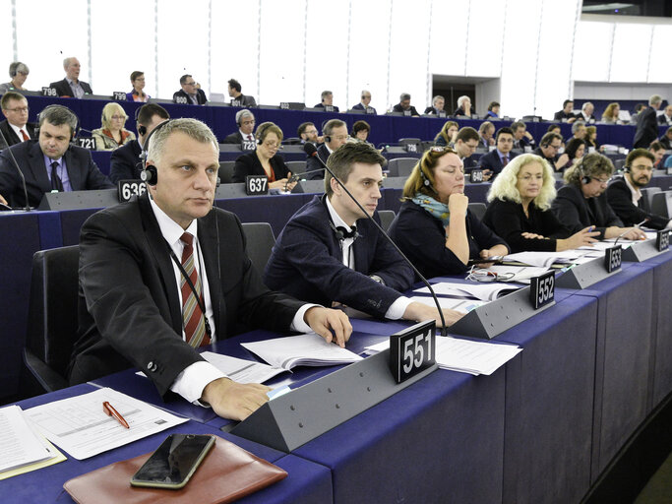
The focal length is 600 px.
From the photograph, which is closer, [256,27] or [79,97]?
[79,97]

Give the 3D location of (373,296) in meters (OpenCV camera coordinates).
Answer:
(0.10, 0.12, 1.57)

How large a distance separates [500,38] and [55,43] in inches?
410

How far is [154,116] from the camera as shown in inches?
152

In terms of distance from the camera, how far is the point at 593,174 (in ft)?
11.9

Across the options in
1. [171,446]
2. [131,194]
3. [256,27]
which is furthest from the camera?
[256,27]

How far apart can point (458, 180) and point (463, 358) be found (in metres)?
1.54

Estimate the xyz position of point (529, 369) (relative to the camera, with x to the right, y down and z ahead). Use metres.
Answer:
(0.41, 0.25, 1.27)

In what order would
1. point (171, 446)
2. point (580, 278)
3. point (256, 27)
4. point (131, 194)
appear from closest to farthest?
point (171, 446) < point (580, 278) < point (131, 194) < point (256, 27)

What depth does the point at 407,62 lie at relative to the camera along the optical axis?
13.7m

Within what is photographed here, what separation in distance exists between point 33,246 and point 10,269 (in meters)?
0.14

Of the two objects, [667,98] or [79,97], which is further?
[667,98]

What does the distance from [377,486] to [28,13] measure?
1006 cm

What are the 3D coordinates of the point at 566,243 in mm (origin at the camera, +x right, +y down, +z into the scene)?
(1124, -41, 2921)

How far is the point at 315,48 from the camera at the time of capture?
40.4ft

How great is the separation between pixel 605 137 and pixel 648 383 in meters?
10.7

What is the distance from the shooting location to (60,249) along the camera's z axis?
1.52 metres

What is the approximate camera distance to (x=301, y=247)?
73.2 inches

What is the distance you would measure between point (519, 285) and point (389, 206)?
2.59 meters

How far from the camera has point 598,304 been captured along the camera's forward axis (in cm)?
164

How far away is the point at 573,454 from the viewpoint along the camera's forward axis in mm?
1538

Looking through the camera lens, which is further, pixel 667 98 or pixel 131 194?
pixel 667 98

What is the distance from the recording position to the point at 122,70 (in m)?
9.97
